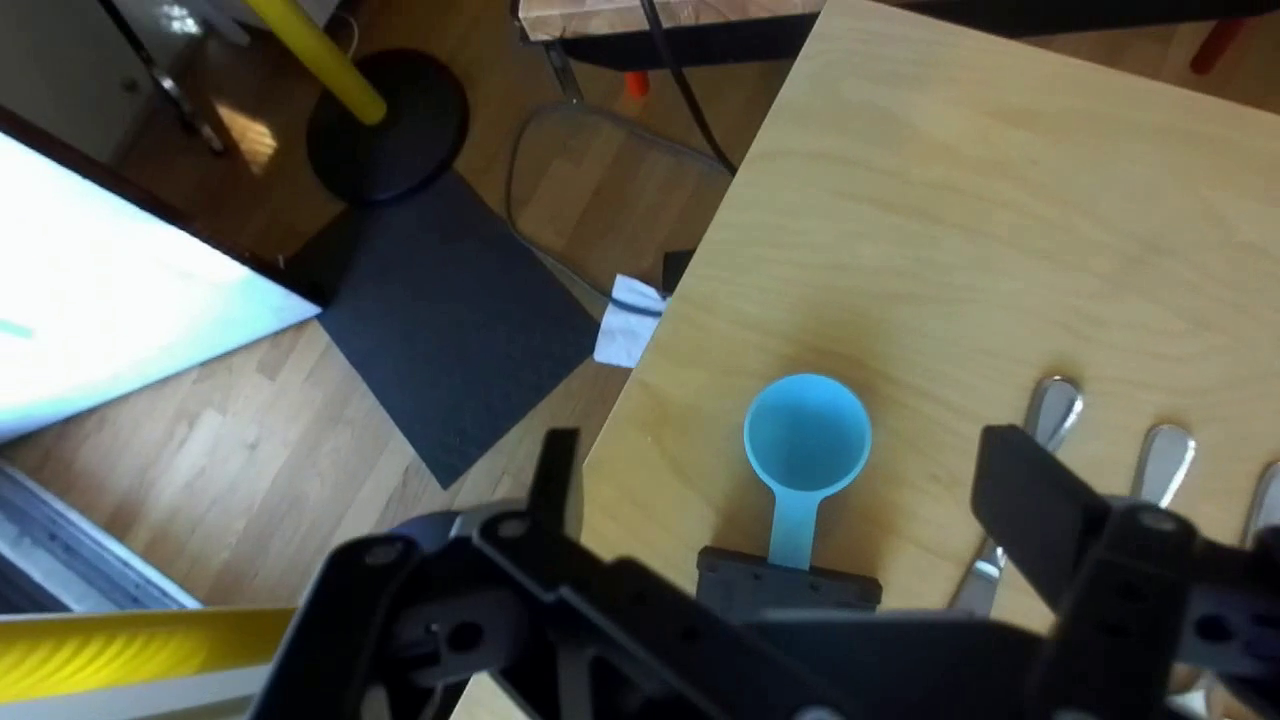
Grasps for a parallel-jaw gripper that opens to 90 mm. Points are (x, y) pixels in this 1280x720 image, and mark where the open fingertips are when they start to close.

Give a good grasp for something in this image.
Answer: [[748, 491], [870, 484]]

